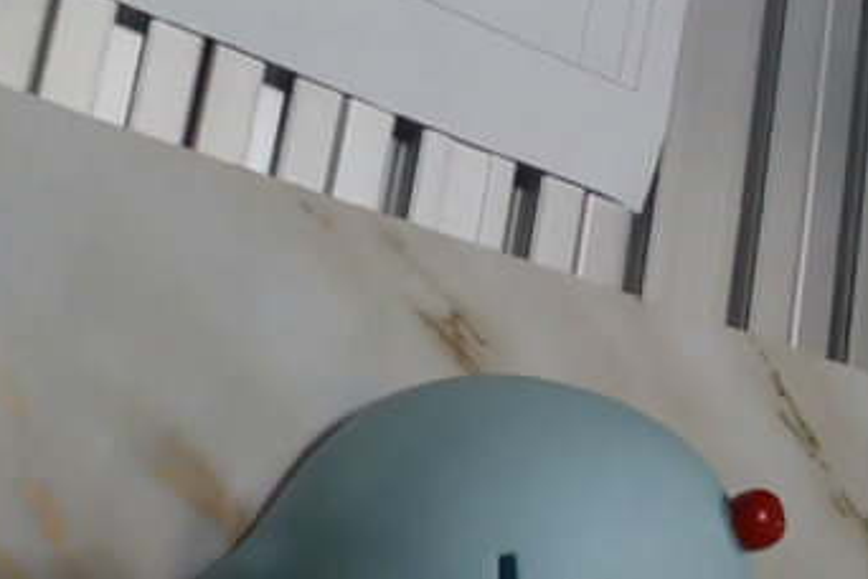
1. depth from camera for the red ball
The red ball appears at a camera distance of 25.9 centimetres.
